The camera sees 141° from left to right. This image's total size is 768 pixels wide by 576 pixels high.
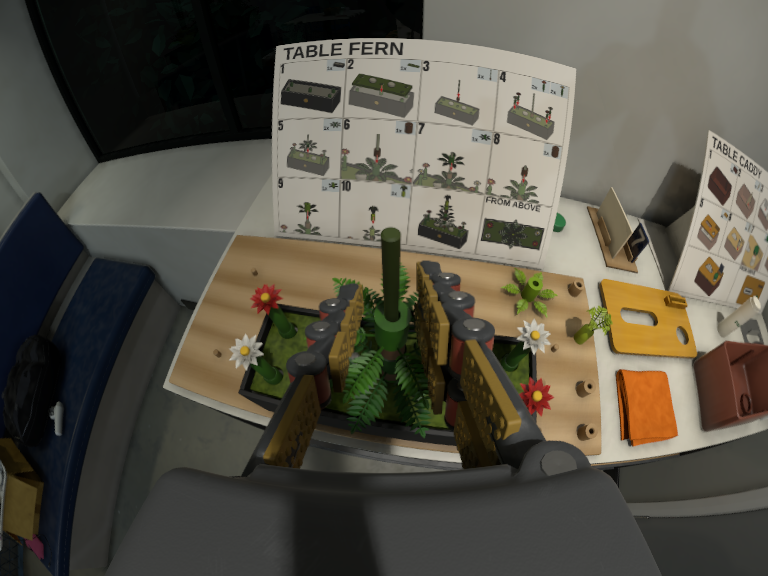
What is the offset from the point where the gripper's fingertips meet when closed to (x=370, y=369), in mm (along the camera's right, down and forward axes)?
(-11, 34, 7)

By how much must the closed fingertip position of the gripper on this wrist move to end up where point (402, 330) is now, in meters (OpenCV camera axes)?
(0.007, 0.011, 0.005)

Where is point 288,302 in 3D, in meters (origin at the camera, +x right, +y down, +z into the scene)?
(-0.127, 0.019, 0.400)

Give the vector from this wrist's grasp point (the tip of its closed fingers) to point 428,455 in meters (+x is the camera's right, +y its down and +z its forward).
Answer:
(0.045, 0.168, 0.133)

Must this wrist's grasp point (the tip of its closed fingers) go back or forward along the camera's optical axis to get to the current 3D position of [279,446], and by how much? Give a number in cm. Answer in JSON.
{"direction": "back", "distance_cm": 9.7}

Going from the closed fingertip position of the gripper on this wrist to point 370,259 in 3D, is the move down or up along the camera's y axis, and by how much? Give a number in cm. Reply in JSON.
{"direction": "up", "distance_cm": 5.3}

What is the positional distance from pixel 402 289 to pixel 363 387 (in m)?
0.071

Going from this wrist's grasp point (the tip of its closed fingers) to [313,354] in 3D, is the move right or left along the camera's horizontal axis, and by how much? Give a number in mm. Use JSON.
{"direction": "left", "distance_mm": 29}

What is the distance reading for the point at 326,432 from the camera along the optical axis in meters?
0.312

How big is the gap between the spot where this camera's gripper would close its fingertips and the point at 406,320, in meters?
0.013

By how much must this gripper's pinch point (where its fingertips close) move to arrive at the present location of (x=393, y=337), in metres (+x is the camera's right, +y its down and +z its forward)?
(0.002, 0.016, 0.009)

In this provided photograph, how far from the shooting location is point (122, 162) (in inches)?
46.22

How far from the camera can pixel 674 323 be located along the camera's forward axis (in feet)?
1.164

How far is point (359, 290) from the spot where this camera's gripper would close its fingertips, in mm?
21

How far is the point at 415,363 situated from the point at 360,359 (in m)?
0.032

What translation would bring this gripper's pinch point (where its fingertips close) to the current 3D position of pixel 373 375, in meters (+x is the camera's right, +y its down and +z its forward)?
(-0.009, 0.037, 0.005)

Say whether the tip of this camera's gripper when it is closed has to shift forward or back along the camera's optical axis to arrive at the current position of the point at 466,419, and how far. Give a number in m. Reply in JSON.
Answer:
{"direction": "back", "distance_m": 0.073}

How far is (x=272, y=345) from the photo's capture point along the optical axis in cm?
28.7

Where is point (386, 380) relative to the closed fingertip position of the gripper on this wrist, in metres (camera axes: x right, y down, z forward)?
(-0.001, 0.068, 0.097)
